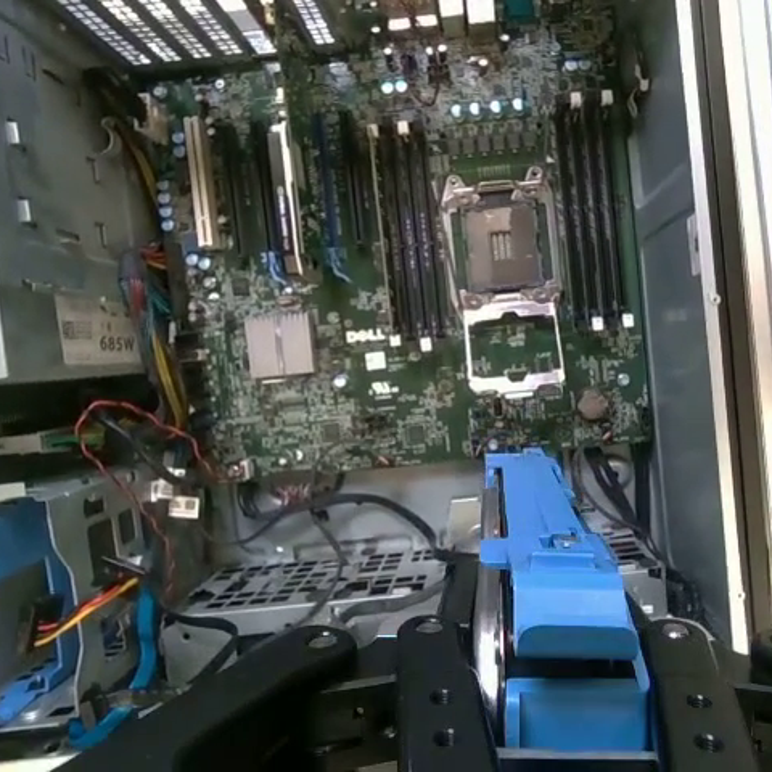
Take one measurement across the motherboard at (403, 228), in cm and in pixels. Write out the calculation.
Real size: about 31.7 cm
Edges: (173, 246), (633, 211)
Apparent size = sqrt((633 - 173)^2 + (246 - 211)^2) = 461 px
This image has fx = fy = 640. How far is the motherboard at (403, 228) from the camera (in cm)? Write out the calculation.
Distance from the camera = focal length * real size / apparent size = 640 * 31.7 / 461 = 44.0 cm
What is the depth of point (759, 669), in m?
0.109
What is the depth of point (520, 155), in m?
0.434
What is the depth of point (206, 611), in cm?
37.5
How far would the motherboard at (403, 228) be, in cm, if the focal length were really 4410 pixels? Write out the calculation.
Distance from the camera = focal length * real size / apparent size = 4410 * 31.7 / 461 = 303.2 cm
